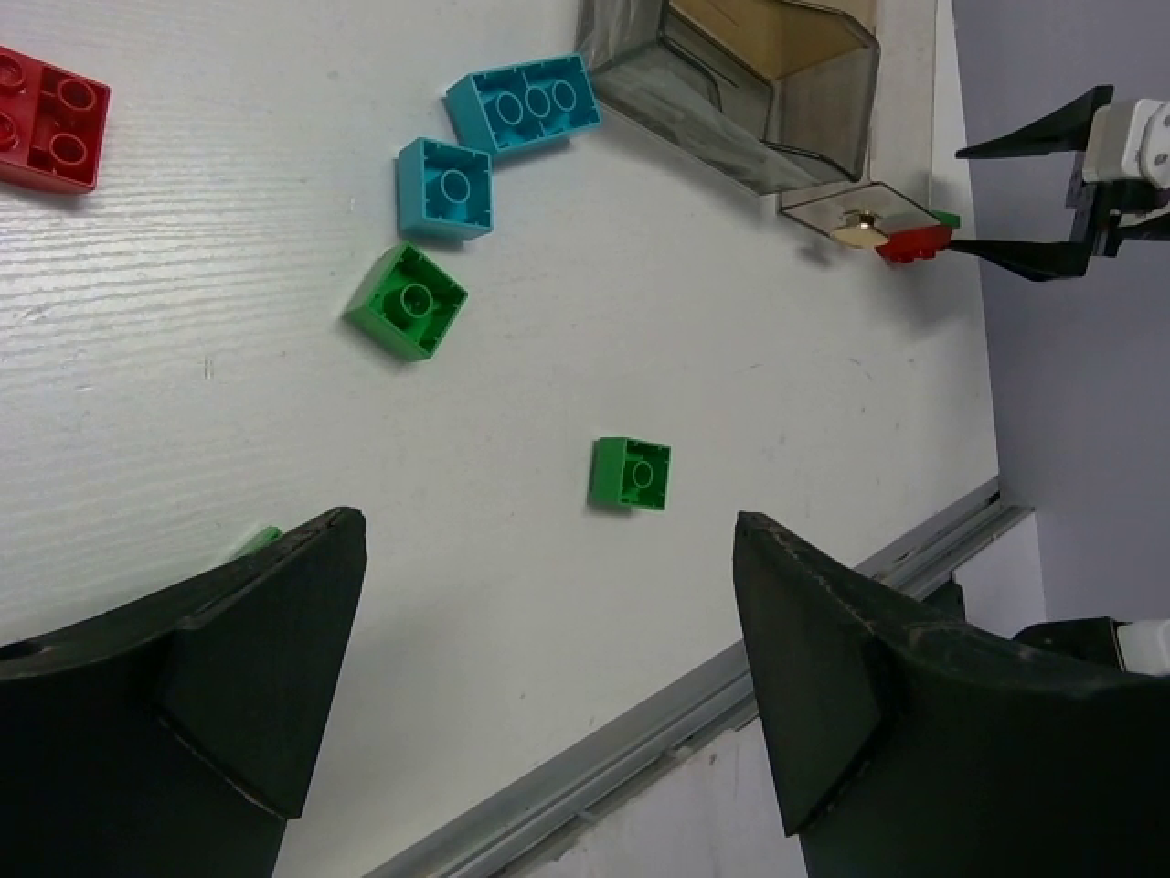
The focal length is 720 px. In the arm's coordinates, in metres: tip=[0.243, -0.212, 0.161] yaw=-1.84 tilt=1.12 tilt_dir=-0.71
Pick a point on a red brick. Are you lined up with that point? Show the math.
Red brick: at (48, 117)
Where the gripper would land if lowered vertically: (292, 509)
Gap right in the picture ≈ -0.079 m
Gap up in the picture ≈ 0.113 m
Picture right, in the arm's axes = (cos(yaw), sin(yaw)) = (cos(-1.84), sin(-1.84)) = (-0.266, -0.964)
Picture up, in the arm's axes = (-sin(yaw), cos(yaw)) = (0.964, -0.266)
Move = gap right × picture right + gap up × picture up = -0.079 × (-0.266, -0.964) + 0.113 × (0.964, -0.266) = (0.130, 0.046) m
Target = tip + move = (0.243, -0.212) + (0.130, 0.046) = (0.373, -0.166) m
Distance to move = √(0.130² + 0.046²) = 0.138 m
Lined up (within 0.02 m)? 0.138 ≥ 0.02, so no
